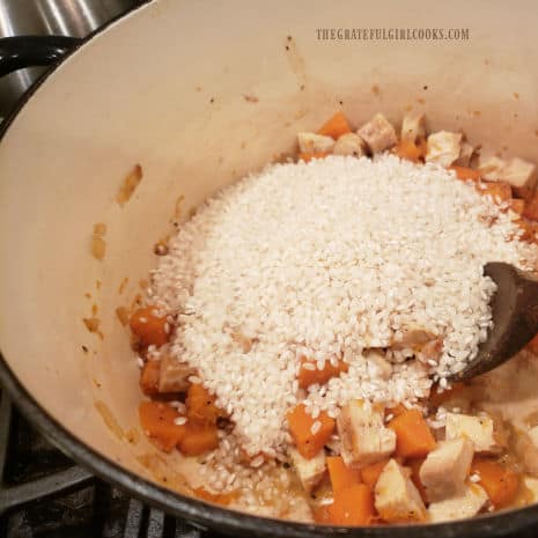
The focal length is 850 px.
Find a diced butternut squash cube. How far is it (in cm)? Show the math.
Pixel: (309, 430)
Opposite edges: (295, 407), (321, 449)
Span in the image = sqrt((321 - 295)^2 + (449 - 407)^2) = 49 px
Real span: about 1.7 cm
Depth = focal length * real span / span in the image = 850 * 1.7 / 49 = 29.5 cm
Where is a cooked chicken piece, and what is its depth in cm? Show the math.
Pixel: (363, 434)
Opposite edges: (352, 400), (373, 462)
Span in the image = sqrt((373 - 352)^2 + (462 - 400)^2) = 65 px
Real span: about 2.1 cm
Depth = focal length * real span / span in the image = 850 * 2.1 / 65 = 27.5 cm
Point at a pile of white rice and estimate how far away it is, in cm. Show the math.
Pixel: (331, 284)
Opposite edges: (175, 332), (515, 225)
Span in the image = sqrt((515 - 175)^2 + (332 - 225)^2) = 356 px
Real span: about 13.2 cm
Depth = focal length * real span / span in the image = 850 * 13.2 / 356 = 31.5 cm
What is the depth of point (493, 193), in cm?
35.1
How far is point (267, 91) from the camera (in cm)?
35.3
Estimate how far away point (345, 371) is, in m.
0.300
